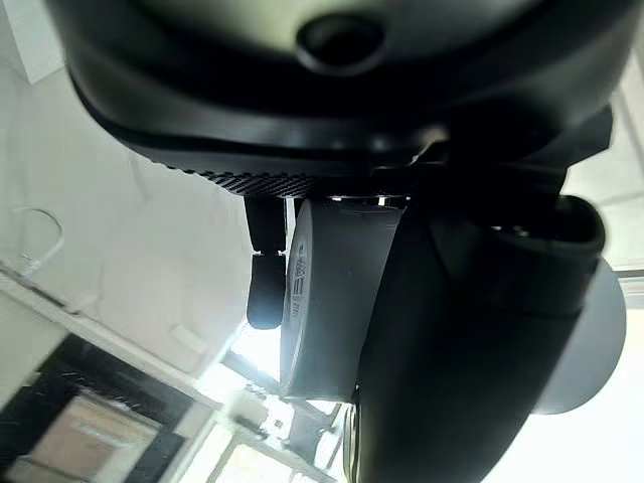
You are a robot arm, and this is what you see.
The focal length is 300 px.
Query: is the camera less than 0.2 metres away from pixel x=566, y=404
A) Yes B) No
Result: A) Yes
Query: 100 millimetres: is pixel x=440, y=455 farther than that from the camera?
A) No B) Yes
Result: A) No
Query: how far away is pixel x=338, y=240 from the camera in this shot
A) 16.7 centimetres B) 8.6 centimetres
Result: B) 8.6 centimetres
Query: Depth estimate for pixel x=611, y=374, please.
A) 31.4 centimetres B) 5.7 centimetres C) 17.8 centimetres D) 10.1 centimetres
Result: D) 10.1 centimetres
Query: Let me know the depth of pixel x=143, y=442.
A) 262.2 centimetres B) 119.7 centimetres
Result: B) 119.7 centimetres
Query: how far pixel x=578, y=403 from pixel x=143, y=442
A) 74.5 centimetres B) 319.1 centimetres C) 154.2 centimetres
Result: C) 154.2 centimetres
